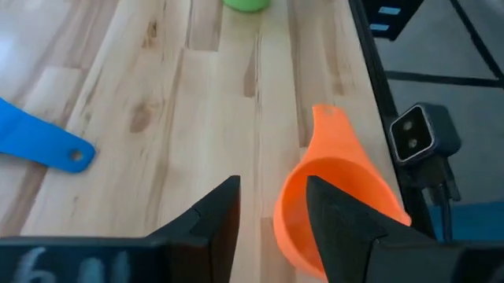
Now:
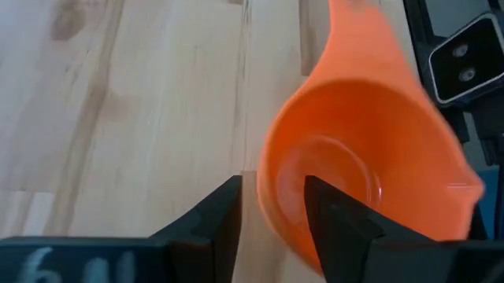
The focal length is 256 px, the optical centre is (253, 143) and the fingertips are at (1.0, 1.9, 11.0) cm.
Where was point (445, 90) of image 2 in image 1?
[402, 152]
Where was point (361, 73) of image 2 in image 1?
[334, 155]
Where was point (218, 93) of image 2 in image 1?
[242, 162]
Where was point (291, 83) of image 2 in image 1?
[293, 153]
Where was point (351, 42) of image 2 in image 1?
[328, 135]
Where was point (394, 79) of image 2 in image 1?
[355, 157]
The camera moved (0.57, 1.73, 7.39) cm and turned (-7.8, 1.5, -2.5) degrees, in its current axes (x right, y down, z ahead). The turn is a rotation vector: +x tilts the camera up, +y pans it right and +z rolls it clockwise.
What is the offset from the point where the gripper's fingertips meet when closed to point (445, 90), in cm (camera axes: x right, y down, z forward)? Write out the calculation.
In image 1: (402, 152)
Lens distortion: small
Corrected for the turn = (402, 152) rotated by (7.8, -1.5, 2.5) degrees = (394, 123)
Parallax in x = 394 - 445 = -51 px
Pixels from centre = 394 - 253 = 141 px
Depth = (focal length * move right - pixels from centre * move ahead) / parallax = (256 * 0.57 - 141 * 7.39) / (-51) = (145.92 - 1041.99) / (-51) = -896.07 / (-51) = 17.6 cm
Right of the camera ~ 13.4 cm
Down from the camera ~ -3.7 cm
Offset = (right, down, depth) - fingertips = (13.4, -3.7, 17.6) - (1.0, 1.9, 11.0) = (12.4, -5.6, 6.6) cm
Would the fingertips close on that exact spot? no
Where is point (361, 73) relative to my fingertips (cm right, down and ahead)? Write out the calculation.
In image 1: (334, 155)
Lens distortion: small
Corrected for the turn = (334, 155) rotated by (7.8, -1.5, 2.5) degrees = (327, 123)
Parallax in y = 123 - 73 = 50 px
Pixels from centre = 123 - 143 = -20 px
Depth = (focal length * move down - pixels from centre * move ahead) / parallax = (256 * 1.73 - (-20) * 7.39) / 50 = (442.88 - (-147.8)) / 50 = 590.68 / 50 = 11.8 cm
Right of the camera = (x - centre x) * depth / focal length = (361 - 253) * 11.8 / 256 = 5.0 cm
Down from the camera = (y - centre y) * depth / focal length = (73 - 143) * 11.8 / 256 = -3.2 cm
Offset = (right, down, depth) - fingertips = (5.0, -3.2, 11.8) - (1.0, 1.9, 11.0) = (4.0, -5.1, 0.8) cm
Would the fingertips close on that exact spot? no
